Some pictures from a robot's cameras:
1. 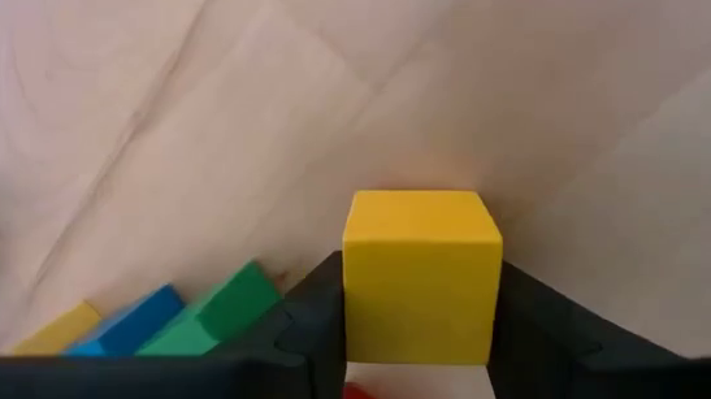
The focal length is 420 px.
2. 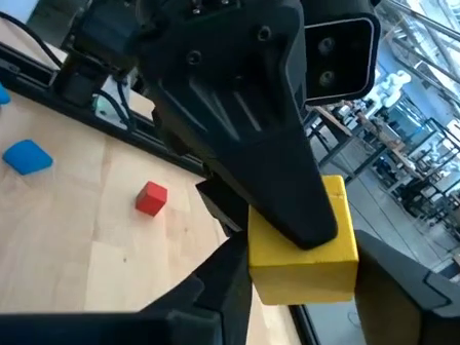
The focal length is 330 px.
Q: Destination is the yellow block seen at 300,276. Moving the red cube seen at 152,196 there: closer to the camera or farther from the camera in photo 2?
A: Closer.
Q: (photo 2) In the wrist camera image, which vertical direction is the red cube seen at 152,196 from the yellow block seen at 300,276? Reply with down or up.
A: Up.
